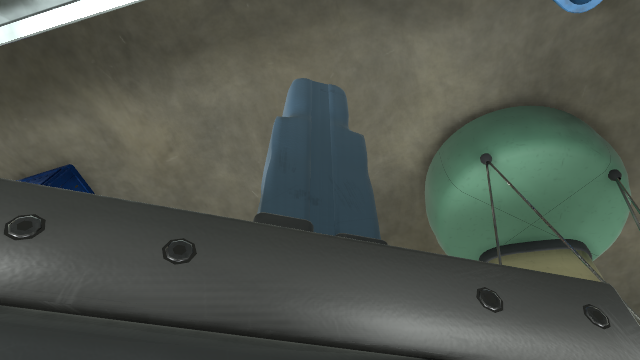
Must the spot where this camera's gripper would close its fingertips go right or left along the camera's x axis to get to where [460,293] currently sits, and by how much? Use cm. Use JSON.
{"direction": "right", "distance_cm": 2.6}

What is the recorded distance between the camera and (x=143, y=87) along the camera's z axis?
49.84 inches

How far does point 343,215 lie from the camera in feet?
0.302

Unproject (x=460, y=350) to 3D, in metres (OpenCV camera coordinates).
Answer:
(0.020, 0.025, 0.058)

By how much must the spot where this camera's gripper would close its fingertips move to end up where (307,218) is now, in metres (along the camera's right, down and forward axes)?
(0.000, 0.036, -0.062)

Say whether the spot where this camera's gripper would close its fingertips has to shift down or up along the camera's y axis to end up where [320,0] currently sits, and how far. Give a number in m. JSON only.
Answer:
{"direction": "up", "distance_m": 0.446}

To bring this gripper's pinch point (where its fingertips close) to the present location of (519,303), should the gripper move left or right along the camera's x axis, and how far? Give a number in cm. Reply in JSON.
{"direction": "right", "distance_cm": 3.6}

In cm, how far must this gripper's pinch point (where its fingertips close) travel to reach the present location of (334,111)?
2.3

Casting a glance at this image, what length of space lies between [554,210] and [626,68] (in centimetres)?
41.8

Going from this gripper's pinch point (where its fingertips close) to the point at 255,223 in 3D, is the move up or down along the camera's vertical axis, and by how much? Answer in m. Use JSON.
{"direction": "down", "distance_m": 0.035}

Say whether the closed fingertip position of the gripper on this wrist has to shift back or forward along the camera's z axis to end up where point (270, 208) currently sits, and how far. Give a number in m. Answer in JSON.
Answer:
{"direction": "back", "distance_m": 0.062}

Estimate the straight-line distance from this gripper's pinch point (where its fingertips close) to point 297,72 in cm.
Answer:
106.9

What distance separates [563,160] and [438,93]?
36.8 cm

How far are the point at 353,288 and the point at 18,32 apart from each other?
1.428 ft

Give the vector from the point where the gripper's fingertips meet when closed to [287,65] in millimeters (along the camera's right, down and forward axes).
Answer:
(-92, -305, 1020)

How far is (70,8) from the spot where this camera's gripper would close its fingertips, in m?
0.312

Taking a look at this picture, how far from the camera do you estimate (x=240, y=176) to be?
1.406 meters

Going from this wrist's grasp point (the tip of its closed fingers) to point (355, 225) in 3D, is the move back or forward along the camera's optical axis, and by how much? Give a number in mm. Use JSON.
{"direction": "back", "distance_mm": 59}

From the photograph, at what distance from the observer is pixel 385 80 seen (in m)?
1.159

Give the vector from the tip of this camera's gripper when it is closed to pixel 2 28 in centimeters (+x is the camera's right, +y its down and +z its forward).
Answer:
(-28.4, -10.9, 21.4)
